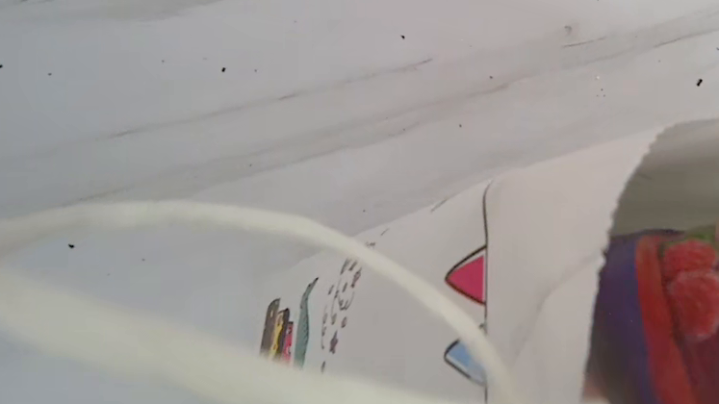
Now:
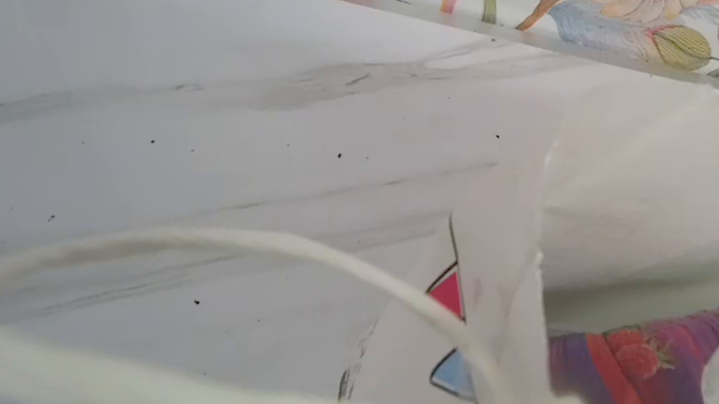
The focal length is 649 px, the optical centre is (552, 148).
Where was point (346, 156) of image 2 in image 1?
[233, 69]
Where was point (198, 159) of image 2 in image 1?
[58, 83]
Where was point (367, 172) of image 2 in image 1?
[257, 87]
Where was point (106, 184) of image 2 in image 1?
out of view
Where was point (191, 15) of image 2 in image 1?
out of view
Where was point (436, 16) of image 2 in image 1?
out of view
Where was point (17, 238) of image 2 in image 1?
out of view
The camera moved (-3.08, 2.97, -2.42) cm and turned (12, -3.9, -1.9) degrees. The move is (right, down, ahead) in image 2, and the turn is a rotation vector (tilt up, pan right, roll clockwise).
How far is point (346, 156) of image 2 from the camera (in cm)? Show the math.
In image 1: (233, 69)
Lens distortion: small
Without the rotation = (233, 69) rotated by (-12, 3.9, 1.9) degrees = (288, 196)
Disparity in x = 288 − 346 = -58 px
Pixels from centre = 288 − 552 = -264 px
Depth = (focal length × move right − pixels from centre × move ahead) / disparity = (649 × (-3.08) − (-264) × (-2.42)) / (-58) = (-1998.92 − 638.88) / (-58) = -2637.8 / (-58) = 45.5 cm
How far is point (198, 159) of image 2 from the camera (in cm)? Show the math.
In image 1: (58, 83)
Lens distortion: small
Without the rotation = (58, 83) rotated by (-12, 3.9, 1.9) degrees = (125, 204)
Disparity in x = 125 − 198 = -73 px
Pixels from centre = 125 − 552 = -427 px
Depth = (focal length × move right − pixels from centre × move ahead) / disparity = (649 × (-3.08) − (-427) × (-2.42)) / (-73) = (-1998.92 − 1033.34) / (-73) = -3032.26 / (-73) = 41.5 cm
